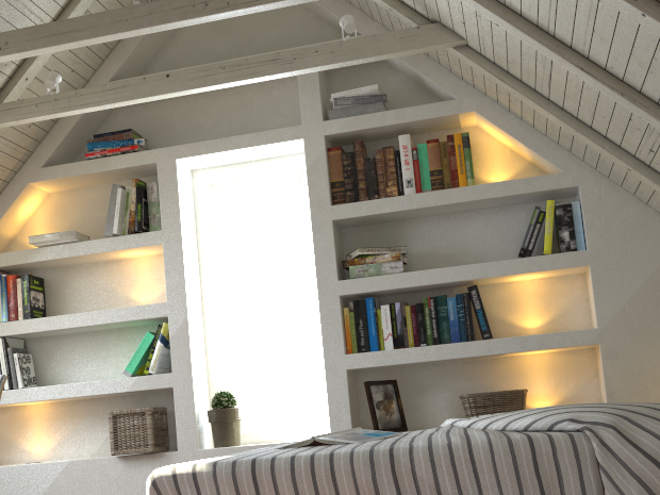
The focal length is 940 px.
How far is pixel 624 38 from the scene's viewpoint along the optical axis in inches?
102

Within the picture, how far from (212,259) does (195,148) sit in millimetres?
537

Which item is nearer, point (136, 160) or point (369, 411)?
point (369, 411)

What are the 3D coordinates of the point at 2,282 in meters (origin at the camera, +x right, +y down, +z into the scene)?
(-1.56, 0.17, 4.40)

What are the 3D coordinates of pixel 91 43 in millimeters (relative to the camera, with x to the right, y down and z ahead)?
(-819, -697, 3230)

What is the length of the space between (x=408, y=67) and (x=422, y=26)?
576mm

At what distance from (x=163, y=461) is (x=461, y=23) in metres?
2.21

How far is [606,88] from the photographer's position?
289 centimetres

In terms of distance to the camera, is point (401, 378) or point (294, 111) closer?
point (401, 378)

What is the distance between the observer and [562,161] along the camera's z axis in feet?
13.0

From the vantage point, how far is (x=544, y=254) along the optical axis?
3.98m

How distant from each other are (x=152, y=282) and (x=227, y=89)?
0.99 m

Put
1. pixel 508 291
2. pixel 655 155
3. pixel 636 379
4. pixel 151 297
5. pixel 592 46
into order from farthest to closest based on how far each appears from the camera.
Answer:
pixel 151 297, pixel 508 291, pixel 636 379, pixel 655 155, pixel 592 46

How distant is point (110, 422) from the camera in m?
4.11

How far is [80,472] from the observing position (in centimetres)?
415

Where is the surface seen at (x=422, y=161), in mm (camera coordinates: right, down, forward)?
(396, -369, 4117)

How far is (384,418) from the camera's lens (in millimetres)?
3887

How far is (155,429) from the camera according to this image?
414cm

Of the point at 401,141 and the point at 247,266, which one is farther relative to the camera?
the point at 247,266

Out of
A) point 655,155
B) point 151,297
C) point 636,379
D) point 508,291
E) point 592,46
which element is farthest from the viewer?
point 151,297

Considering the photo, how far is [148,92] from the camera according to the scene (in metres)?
3.79

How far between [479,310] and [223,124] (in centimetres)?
152

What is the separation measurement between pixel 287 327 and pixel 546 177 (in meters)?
1.37
